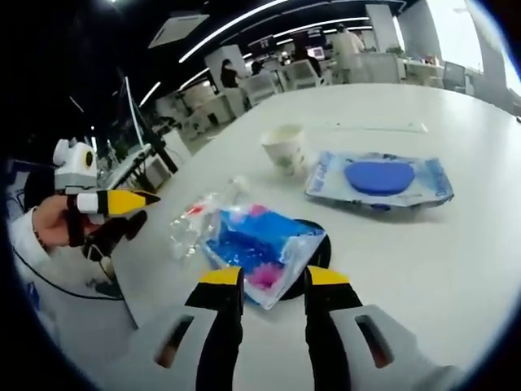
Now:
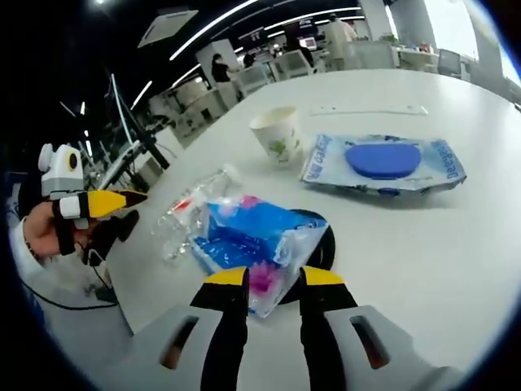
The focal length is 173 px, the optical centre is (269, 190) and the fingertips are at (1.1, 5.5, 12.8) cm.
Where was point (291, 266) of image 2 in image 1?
[292, 267]
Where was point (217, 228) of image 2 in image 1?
[228, 232]
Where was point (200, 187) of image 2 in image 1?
[213, 195]
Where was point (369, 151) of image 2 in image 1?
[367, 169]
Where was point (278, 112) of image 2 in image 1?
[286, 130]
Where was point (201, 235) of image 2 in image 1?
[212, 238]
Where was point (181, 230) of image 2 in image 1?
[192, 233]
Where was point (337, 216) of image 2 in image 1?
[336, 226]
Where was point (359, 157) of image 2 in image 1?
[357, 174]
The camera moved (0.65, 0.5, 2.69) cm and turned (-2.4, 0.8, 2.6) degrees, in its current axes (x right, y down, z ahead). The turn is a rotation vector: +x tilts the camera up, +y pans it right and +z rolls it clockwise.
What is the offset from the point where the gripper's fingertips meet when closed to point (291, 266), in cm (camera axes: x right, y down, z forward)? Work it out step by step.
Match in image 1: (292, 267)
Lens distortion: too large to triangulate
Depth ≈ 11.1 cm
Right of the camera ≈ 1.5 cm
Down from the camera ≈ 5.3 cm
From the fingertips = (right, down, depth) − fingertips = (1.5, 5.3, 11.1) − (1.1, 5.5, 12.8) = (0.4, -0.2, -1.7) cm
Between the fingers? yes
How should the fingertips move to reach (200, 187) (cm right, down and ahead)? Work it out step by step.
Match in image 1: (213, 195)
Lens distortion: too large to triangulate
Depth ≈ 22.6 cm
Right of the camera ≈ -9.5 cm
Down from the camera ≈ -0.4 cm
From the fingertips = (right, down, depth) − fingertips = (-9.5, -0.4, 22.6) − (1.1, 5.5, 12.8) = (-10.6, -5.9, 9.8) cm
Between the fingers? no
